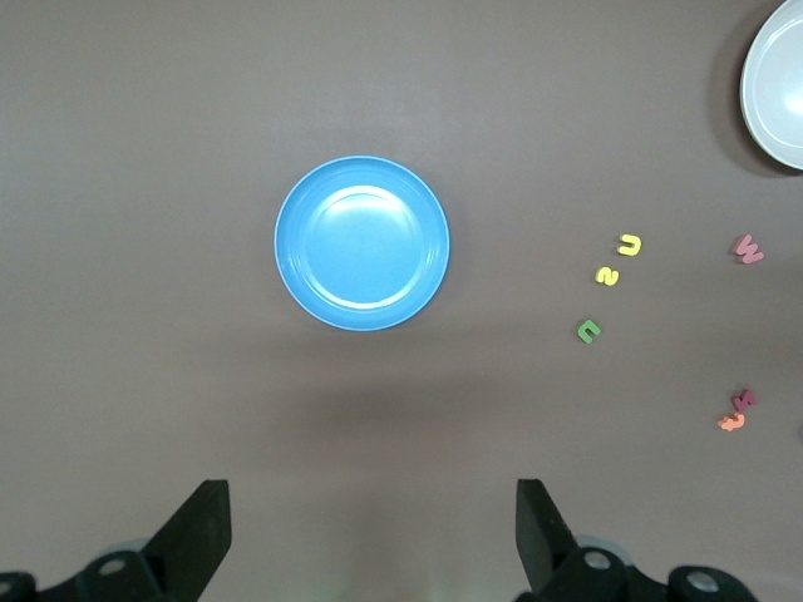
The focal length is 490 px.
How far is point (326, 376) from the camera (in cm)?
59.9
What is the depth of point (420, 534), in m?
0.642
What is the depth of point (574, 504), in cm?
63.9
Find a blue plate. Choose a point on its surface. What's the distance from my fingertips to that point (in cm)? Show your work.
Where the fingertips would meet: at (374, 490), depth ≈ 16.4 cm
Blue plate: at (360, 241), depth ≈ 56.6 cm
Forward = object depth - fingertip depth = 56.6 - 16.4 = 40.2 cm
Right of the fingertips ≈ -4.2 cm
Down from the fingertips ≈ -13.8 cm
Distance = sqrt(forward^2 + right^2 + down^2) = sqrt(40.2^2 + (-4.2)^2 + (-13.8)^2) = 42.7 cm
